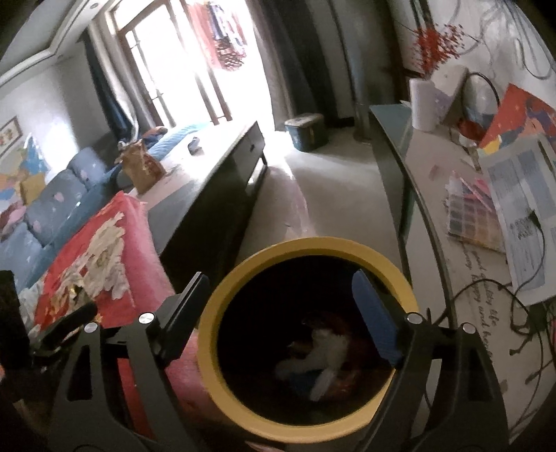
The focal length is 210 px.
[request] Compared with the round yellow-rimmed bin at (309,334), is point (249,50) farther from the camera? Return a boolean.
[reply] True
